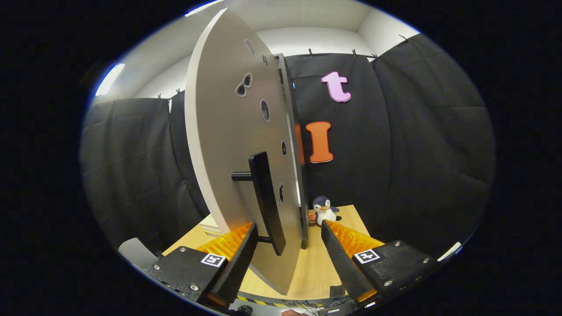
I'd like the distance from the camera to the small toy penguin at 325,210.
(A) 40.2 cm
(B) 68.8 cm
(B) 68.8 cm
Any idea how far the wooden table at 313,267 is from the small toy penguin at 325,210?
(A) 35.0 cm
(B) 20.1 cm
(A) 35.0 cm
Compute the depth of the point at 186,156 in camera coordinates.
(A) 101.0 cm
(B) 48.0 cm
(A) 101.0 cm
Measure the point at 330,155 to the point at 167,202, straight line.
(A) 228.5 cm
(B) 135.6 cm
(B) 135.6 cm
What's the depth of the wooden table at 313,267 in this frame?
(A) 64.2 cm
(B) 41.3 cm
(B) 41.3 cm
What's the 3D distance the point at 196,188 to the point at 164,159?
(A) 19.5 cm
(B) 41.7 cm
(B) 41.7 cm
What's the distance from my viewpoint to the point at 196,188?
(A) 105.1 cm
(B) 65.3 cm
(A) 105.1 cm
